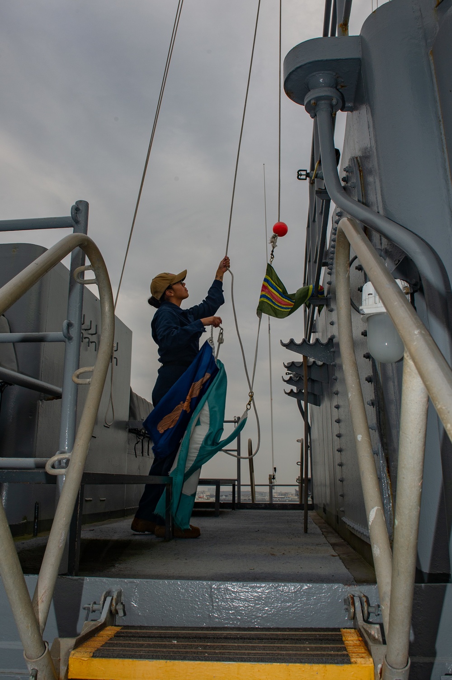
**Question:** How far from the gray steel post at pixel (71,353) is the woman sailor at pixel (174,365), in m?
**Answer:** 1.69 metres

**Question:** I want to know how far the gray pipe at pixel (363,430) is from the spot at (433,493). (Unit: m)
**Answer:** 0.55 metres

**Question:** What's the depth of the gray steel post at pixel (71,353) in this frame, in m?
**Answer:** 2.34 metres

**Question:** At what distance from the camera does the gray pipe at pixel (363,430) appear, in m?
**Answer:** 1.83 metres

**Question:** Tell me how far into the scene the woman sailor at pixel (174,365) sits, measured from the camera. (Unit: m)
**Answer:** 4.01 metres

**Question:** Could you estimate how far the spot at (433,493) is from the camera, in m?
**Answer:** 2.19 metres

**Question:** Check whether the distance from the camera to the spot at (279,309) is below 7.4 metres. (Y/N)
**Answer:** Y

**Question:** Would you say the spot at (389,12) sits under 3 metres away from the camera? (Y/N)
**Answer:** Y

